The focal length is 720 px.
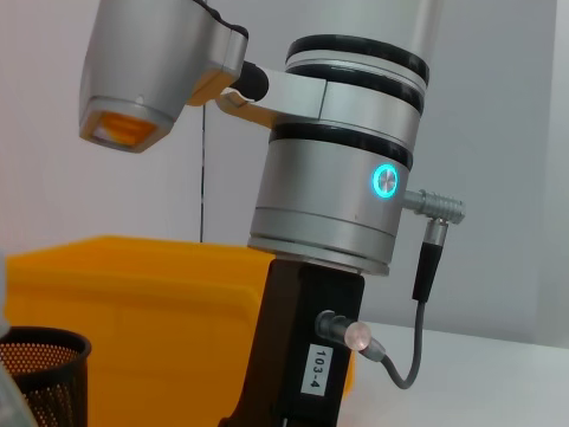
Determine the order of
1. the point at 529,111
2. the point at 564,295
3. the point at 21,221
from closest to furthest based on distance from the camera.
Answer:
the point at 21,221
the point at 529,111
the point at 564,295

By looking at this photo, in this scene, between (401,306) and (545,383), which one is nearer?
(545,383)

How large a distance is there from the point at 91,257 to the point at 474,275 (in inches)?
16.89

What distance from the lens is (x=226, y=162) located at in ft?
2.915

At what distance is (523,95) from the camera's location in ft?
2.502

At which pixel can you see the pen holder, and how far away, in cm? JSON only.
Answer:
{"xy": [41, 407], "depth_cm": 31.0}

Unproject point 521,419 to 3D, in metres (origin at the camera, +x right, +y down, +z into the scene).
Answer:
(0.178, 0.155, 0.546)

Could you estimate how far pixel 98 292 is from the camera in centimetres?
43.5

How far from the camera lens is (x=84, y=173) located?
68.4 centimetres

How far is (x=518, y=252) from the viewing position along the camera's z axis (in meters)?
0.776

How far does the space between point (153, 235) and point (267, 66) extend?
0.243m

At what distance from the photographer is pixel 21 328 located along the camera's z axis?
374mm

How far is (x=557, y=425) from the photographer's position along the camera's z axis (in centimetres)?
53.8

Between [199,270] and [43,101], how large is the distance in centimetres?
21.5

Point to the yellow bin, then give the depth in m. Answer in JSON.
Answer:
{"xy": [155, 342], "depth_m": 0.431}

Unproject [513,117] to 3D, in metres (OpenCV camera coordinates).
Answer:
(0.243, -0.102, 0.767)

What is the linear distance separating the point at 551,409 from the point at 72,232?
0.441m

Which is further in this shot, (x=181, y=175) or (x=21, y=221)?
(x=181, y=175)

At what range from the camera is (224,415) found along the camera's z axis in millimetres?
425
